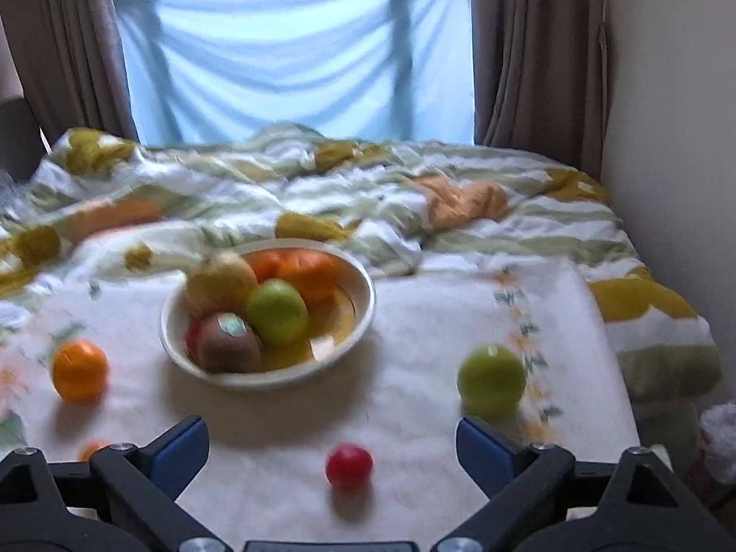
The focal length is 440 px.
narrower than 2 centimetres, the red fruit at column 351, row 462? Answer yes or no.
no
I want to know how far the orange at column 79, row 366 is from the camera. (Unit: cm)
33.8 centimetres
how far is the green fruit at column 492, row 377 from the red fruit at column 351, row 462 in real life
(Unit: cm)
11.6 centimetres
